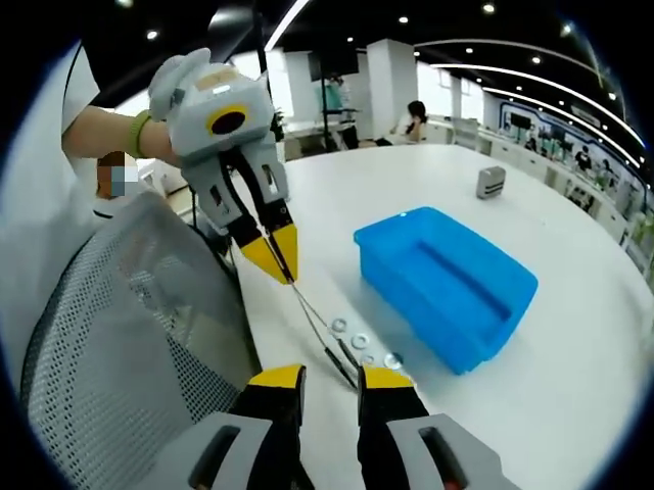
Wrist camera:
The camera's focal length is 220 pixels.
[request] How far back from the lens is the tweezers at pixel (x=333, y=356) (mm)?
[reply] 163 millimetres.
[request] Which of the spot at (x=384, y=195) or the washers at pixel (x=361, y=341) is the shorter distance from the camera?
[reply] The washers at pixel (x=361, y=341).
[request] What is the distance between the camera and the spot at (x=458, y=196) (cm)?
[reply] 39.1 centimetres.
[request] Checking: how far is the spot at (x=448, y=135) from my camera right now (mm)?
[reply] 2304 millimetres.
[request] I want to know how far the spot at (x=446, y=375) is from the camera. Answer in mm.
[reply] 142 millimetres.
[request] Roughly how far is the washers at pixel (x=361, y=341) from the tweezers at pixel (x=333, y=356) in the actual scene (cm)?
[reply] 2.9 centimetres.
